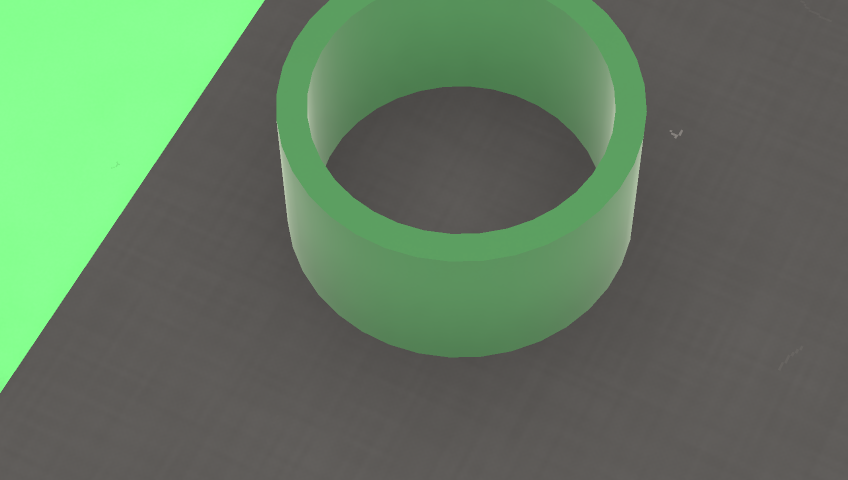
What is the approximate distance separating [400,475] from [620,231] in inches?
3.24

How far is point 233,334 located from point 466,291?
0.068 metres

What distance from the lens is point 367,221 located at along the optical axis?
1.851 feet

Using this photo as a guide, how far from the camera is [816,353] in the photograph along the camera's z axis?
1.966 ft

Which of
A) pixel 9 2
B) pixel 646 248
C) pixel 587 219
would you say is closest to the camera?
pixel 587 219

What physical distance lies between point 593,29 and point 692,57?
62 millimetres

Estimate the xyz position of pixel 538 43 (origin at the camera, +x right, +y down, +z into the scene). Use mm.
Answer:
(30, -51, 615)

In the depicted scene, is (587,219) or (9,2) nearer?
(587,219)

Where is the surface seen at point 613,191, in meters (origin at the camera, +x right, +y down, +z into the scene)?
(0.046, -0.012, 0.568)

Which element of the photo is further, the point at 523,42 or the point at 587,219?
the point at 523,42

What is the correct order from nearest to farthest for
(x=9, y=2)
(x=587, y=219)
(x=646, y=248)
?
(x=587, y=219)
(x=646, y=248)
(x=9, y=2)

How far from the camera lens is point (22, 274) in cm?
61.5

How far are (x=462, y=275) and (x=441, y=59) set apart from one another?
0.088 metres

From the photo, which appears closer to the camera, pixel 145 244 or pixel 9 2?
pixel 145 244

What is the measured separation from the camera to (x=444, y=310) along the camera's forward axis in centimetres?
57.9

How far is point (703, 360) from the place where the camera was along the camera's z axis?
598mm

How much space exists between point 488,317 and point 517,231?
3.0 cm

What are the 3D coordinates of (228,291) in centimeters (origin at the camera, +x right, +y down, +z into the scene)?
(-5.0, 1.3, 61.0)

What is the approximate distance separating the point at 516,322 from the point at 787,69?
0.116 metres

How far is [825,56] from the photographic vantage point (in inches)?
25.45

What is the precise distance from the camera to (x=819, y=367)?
0.597 metres

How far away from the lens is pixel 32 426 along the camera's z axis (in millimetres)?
590

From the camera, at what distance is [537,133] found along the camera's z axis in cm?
63.4
